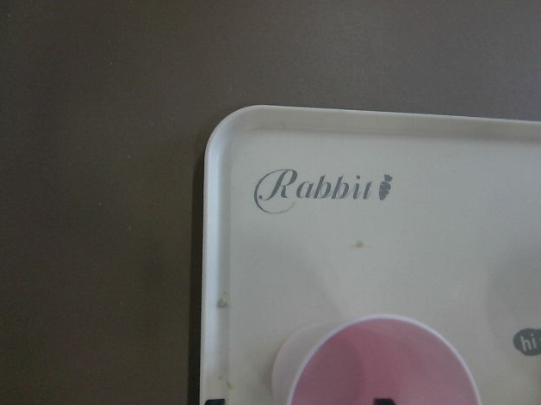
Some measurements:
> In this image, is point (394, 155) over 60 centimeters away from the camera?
No.
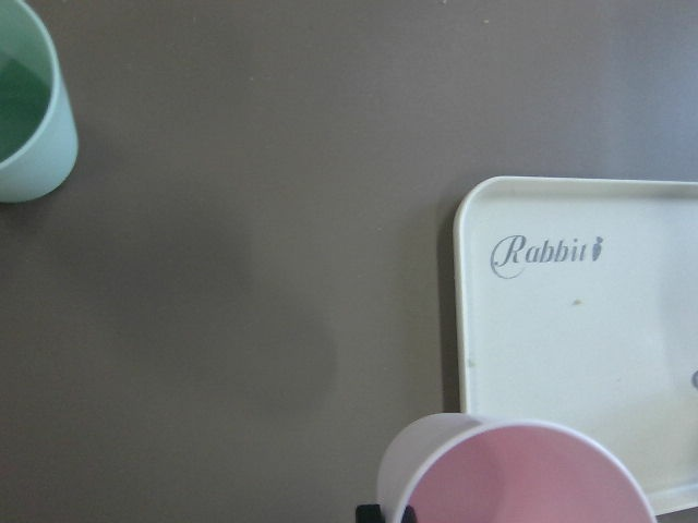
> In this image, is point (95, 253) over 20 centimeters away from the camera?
Yes.
